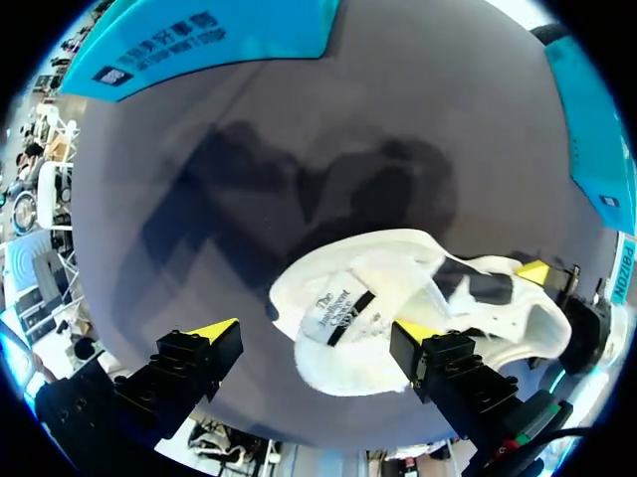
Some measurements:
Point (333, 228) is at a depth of 0.185m.
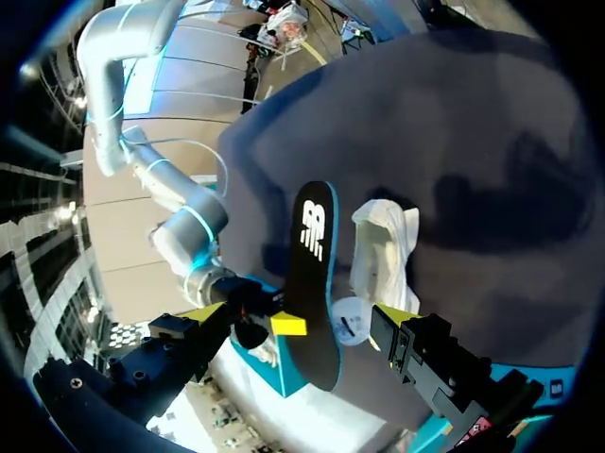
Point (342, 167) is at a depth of 0.401m.
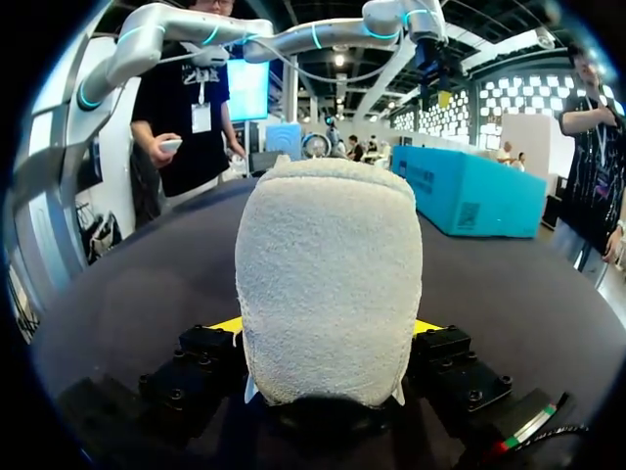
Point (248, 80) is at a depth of 1.328m.
